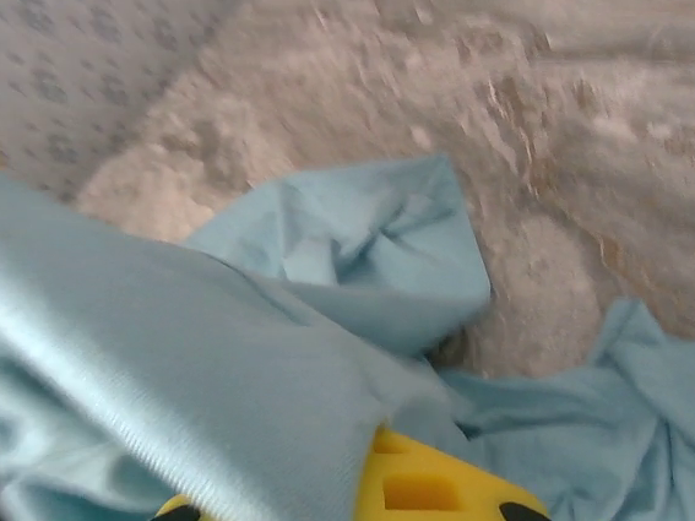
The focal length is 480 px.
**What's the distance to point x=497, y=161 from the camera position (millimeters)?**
398 millimeters

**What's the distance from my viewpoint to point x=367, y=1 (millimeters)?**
590 millimeters

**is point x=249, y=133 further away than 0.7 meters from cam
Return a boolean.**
false

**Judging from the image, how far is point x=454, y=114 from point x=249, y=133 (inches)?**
9.6 inches

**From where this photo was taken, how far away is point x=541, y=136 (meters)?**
0.391 meters

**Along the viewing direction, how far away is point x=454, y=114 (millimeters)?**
443 millimeters

